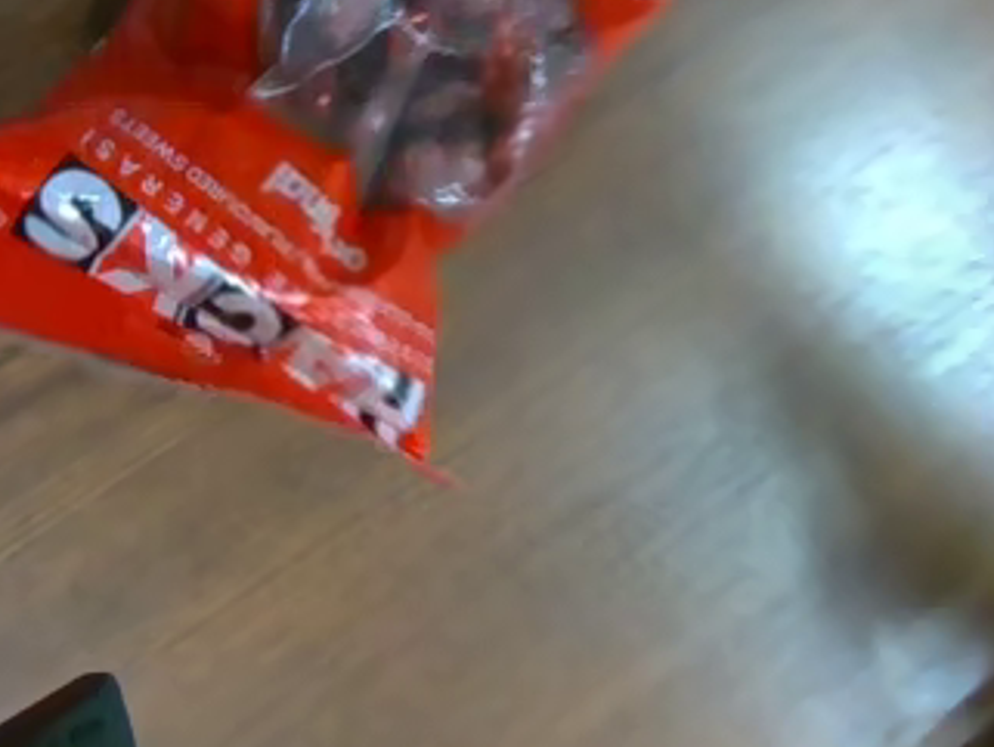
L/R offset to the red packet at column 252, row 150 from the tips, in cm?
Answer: 6.3cm left
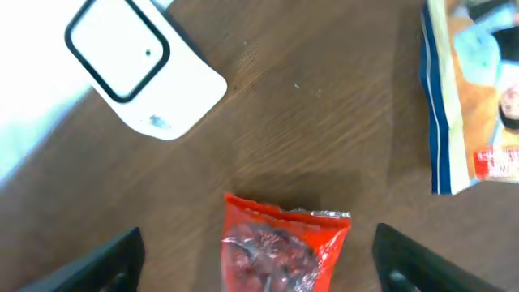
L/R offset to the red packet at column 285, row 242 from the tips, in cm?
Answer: 2.1cm right
